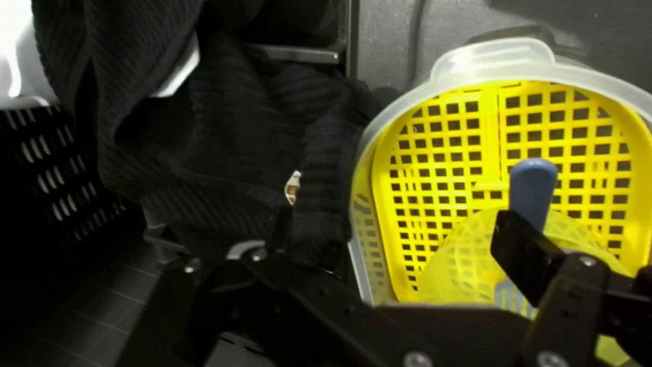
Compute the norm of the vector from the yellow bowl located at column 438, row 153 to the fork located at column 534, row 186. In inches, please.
~2.6 in
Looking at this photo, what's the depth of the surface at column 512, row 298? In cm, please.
~19.6 cm
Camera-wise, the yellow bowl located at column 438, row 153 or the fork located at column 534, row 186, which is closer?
the fork
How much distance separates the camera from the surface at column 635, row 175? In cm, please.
~18.7 cm
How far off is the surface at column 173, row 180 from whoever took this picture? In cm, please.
~32.9 cm
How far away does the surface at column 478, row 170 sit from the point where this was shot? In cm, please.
~21.5 cm
